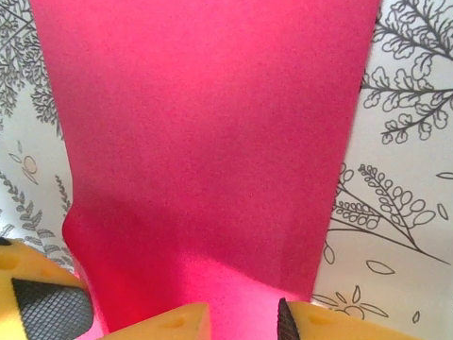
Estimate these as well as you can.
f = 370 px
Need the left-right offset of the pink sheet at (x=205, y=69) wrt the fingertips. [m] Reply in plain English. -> The TCP must translate sideways to align with the pink sheet, by 0.011 m left.
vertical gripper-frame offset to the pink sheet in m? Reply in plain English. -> The end-effector-frame vertical offset from the gripper line to the pink sheet comes out to 0.056 m up.
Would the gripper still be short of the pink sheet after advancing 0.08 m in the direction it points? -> No.
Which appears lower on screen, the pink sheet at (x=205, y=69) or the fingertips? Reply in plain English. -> The fingertips are lower in the photo.
